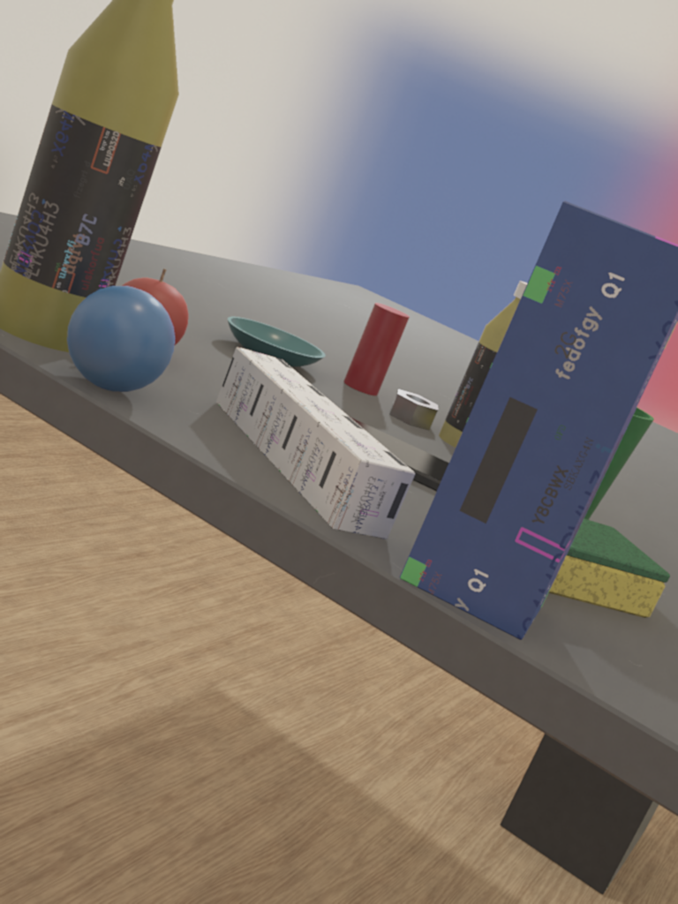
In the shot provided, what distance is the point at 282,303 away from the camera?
4.406ft

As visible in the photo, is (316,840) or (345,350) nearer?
(345,350)

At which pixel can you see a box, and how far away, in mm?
[547,418], 519 mm

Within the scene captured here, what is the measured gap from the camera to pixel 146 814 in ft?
6.029

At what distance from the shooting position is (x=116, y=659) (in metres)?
2.285

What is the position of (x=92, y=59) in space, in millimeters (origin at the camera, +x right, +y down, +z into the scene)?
(-156, -247, 669)

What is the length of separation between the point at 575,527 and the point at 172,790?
157.8cm

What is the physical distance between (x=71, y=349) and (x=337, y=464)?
188 mm

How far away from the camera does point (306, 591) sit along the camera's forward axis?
303.8cm

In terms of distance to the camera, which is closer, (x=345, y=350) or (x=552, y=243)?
(x=552, y=243)

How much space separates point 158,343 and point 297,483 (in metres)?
0.123

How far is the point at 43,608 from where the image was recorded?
2372mm

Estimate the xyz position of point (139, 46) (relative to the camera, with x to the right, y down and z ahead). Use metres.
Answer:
(-0.127, -0.257, 0.674)

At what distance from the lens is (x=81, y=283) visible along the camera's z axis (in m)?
0.710

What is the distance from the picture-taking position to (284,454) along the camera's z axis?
2.134 ft

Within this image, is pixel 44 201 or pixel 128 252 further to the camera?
pixel 128 252

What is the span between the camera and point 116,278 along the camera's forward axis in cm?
73.7

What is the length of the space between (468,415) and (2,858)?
44.82 inches
